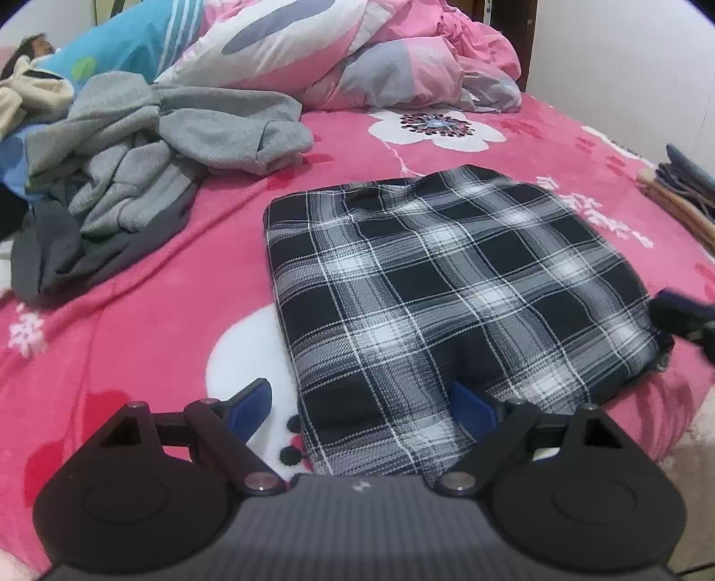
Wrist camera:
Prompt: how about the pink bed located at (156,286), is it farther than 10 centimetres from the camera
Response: yes

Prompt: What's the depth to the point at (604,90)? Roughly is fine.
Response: roughly 109 centimetres

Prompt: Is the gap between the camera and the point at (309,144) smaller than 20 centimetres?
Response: no

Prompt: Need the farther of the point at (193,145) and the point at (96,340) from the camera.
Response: the point at (193,145)

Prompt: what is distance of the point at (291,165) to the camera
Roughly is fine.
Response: roughly 35 centimetres

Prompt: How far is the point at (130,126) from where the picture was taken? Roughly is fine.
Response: roughly 27 centimetres

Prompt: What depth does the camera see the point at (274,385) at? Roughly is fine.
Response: roughly 17 centimetres

